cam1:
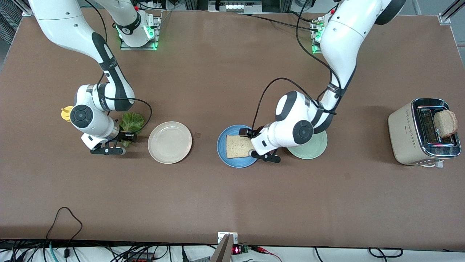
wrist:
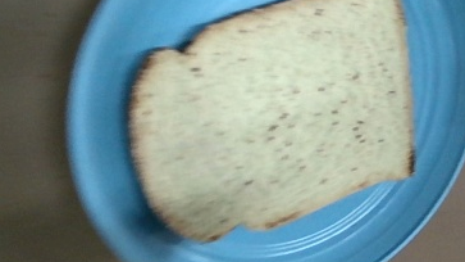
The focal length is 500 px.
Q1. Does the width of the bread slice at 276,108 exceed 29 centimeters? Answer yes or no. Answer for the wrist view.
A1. no

